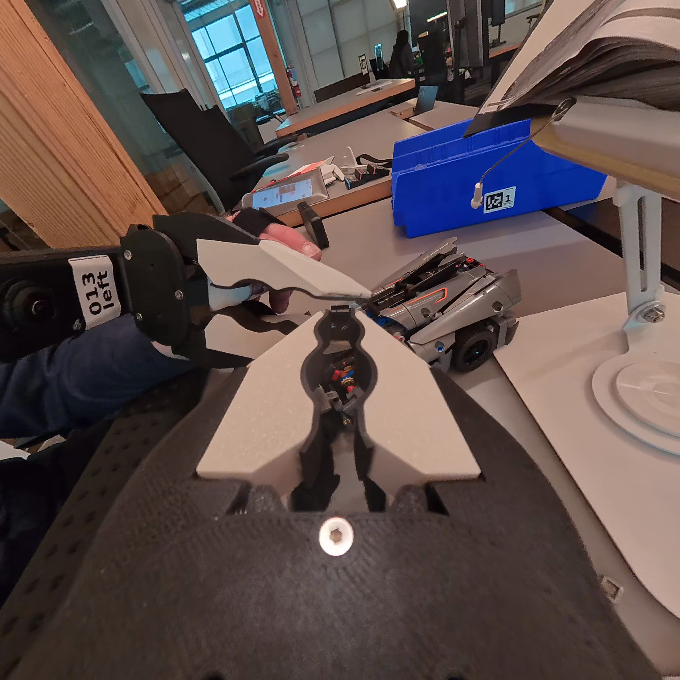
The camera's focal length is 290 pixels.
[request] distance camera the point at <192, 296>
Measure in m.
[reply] 0.18 m
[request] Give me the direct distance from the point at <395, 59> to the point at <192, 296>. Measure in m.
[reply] 5.86 m
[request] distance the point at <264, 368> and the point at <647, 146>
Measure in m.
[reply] 0.18 m
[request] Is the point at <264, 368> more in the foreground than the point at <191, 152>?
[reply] yes
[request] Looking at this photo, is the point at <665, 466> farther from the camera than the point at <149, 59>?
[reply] no
